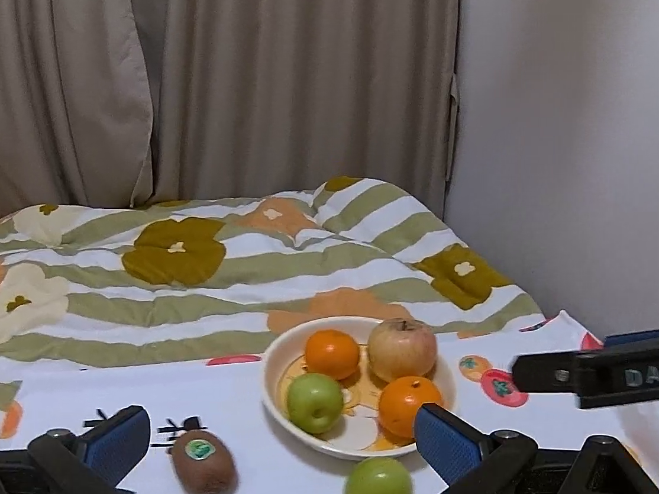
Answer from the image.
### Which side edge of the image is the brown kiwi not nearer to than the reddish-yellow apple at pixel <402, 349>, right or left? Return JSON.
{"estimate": "right"}

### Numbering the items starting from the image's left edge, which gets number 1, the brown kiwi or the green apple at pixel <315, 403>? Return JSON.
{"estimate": "the brown kiwi"}

